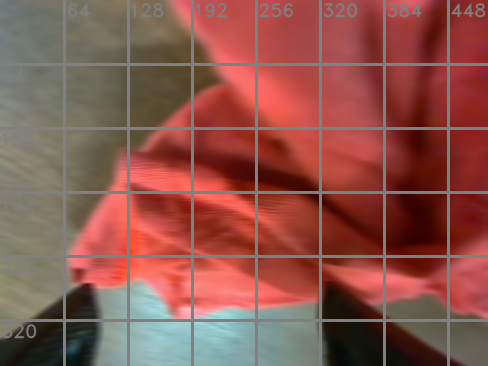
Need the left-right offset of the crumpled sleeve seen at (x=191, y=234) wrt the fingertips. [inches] Left 0.2 inches
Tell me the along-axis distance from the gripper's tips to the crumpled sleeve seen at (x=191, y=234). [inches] Approx. 0.3 inches
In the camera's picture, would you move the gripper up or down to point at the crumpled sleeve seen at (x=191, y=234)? Up
